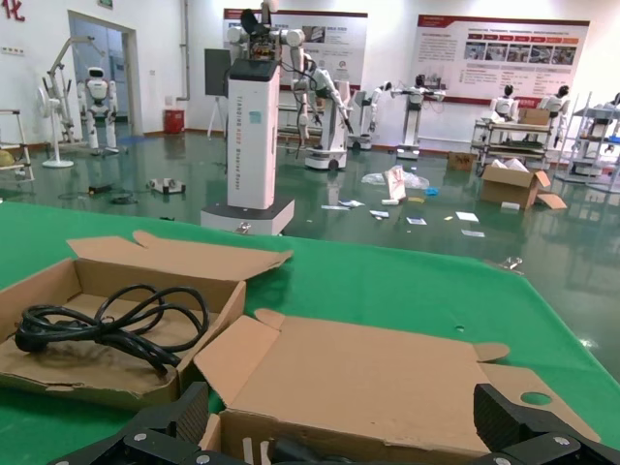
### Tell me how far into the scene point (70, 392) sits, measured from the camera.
32.2 cm.

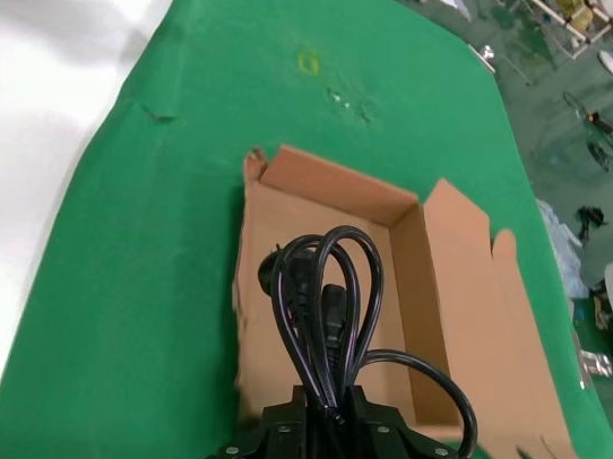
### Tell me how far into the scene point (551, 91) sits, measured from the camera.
346.9 cm.

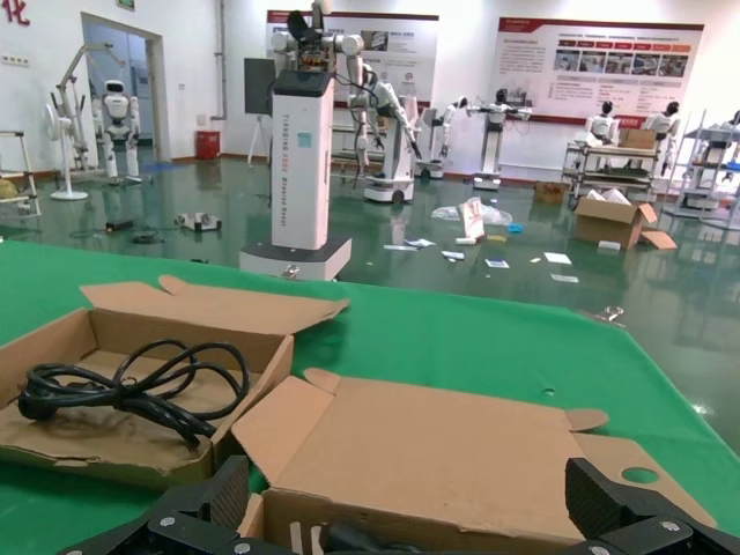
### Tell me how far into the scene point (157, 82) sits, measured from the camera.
606.5 cm.

